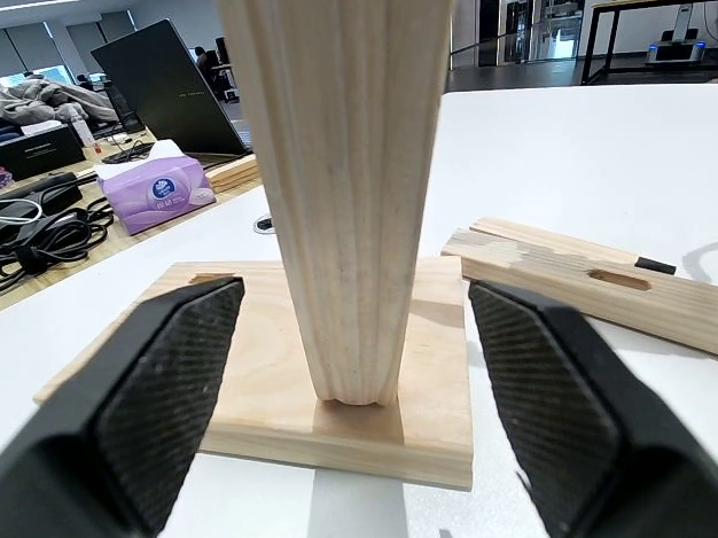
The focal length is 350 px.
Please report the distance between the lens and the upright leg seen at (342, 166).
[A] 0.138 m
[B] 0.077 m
B
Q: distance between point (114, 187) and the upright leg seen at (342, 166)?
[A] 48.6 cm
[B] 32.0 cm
A
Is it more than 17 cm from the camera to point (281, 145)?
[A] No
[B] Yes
A
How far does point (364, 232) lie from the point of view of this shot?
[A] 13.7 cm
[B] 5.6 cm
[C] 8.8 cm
C
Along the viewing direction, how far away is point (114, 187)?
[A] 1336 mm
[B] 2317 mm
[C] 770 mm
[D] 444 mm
D
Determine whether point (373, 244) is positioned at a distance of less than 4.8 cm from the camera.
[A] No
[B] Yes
A
